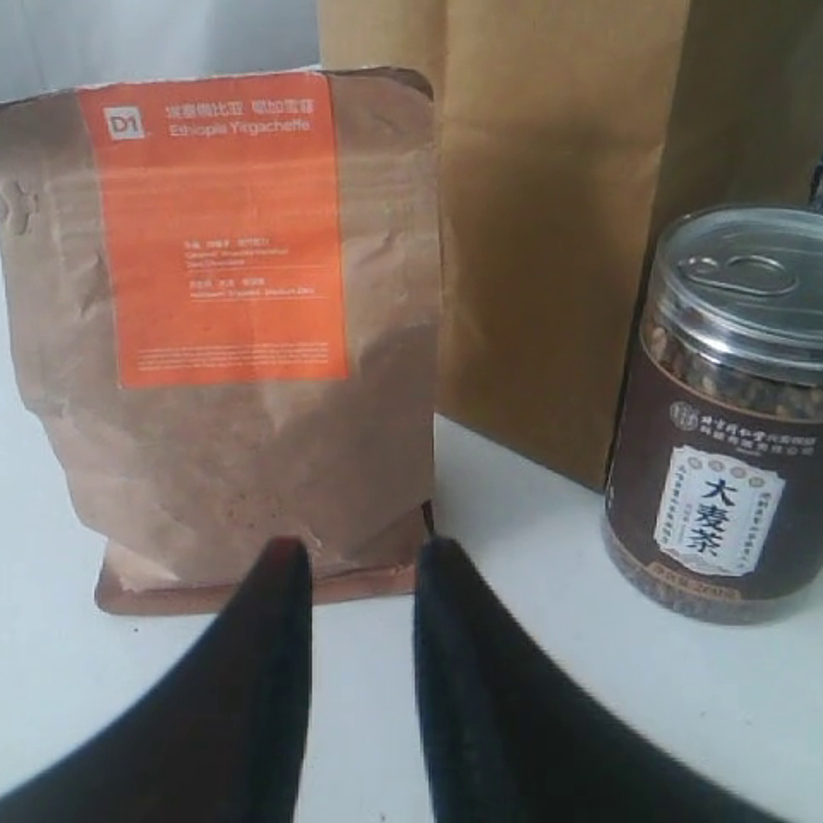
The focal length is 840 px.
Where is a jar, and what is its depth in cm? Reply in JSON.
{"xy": [763, 386], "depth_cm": 22.6}
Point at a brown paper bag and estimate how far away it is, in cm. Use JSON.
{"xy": [600, 119], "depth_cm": 25.1}
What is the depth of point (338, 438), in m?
0.257
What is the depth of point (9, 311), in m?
0.243
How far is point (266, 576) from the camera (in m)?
0.101
